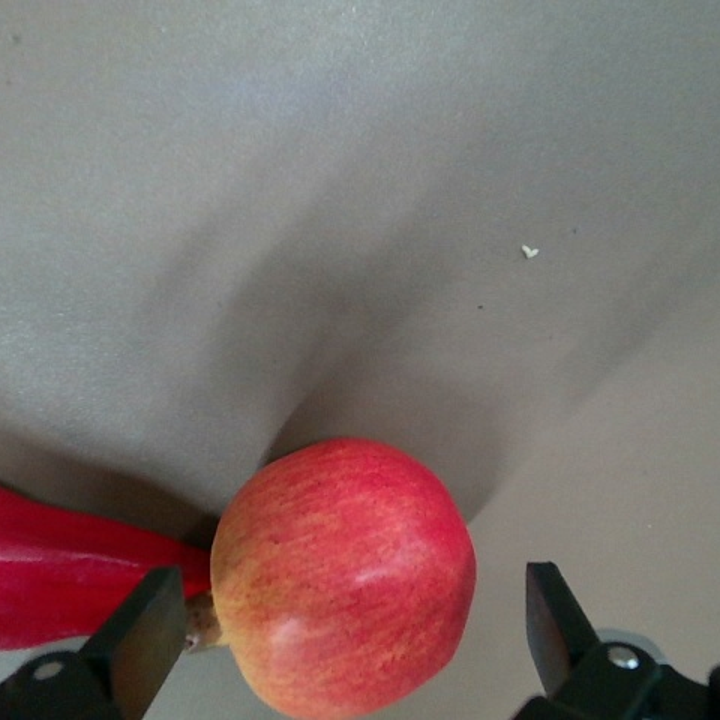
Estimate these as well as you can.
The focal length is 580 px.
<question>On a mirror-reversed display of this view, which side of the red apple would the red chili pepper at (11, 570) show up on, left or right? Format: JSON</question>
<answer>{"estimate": "right"}</answer>
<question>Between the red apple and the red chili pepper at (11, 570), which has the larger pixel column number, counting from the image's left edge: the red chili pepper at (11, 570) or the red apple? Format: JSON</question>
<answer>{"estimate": "the red apple"}</answer>
